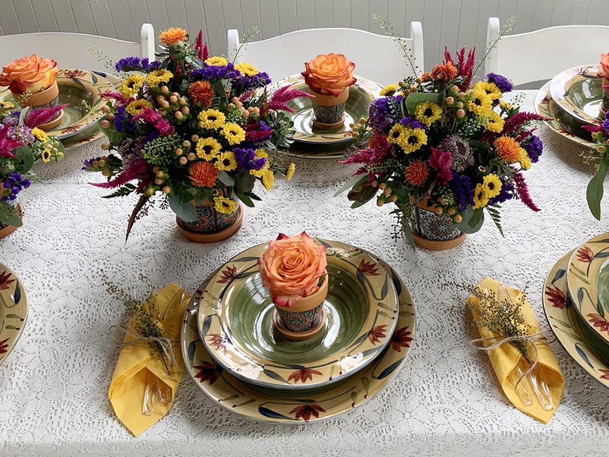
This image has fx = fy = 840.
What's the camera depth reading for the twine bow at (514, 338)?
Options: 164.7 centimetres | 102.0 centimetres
102.0 centimetres
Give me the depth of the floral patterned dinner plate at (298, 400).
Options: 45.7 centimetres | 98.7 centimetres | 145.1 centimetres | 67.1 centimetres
98.7 centimetres
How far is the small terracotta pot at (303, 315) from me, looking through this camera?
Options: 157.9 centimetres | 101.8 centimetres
101.8 centimetres
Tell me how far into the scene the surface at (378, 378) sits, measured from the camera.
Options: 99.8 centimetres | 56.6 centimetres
99.8 centimetres
